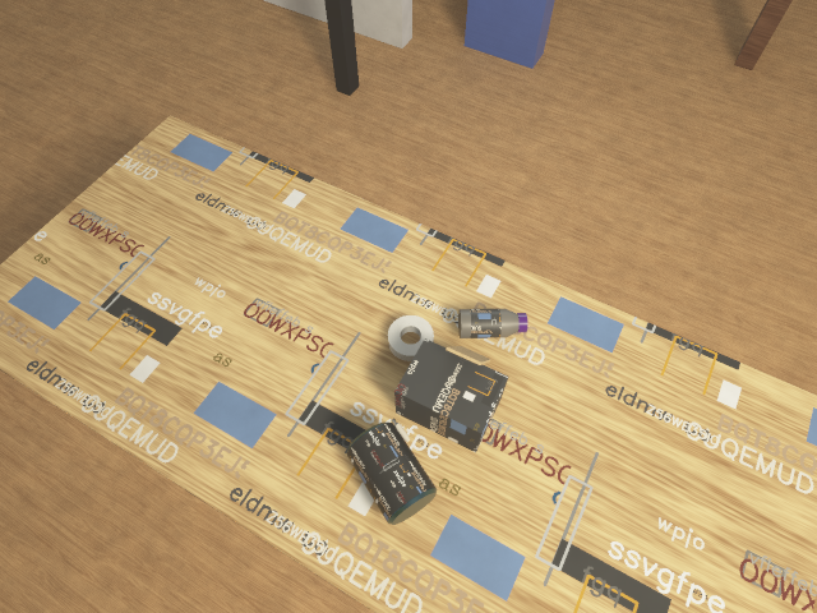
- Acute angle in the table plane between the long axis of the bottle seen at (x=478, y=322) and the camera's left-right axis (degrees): 1°
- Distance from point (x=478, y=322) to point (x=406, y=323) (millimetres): 110 millimetres
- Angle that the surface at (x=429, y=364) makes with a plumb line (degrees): 90°
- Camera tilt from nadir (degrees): 31°
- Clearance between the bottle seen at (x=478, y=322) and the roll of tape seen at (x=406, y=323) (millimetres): 40 millimetres
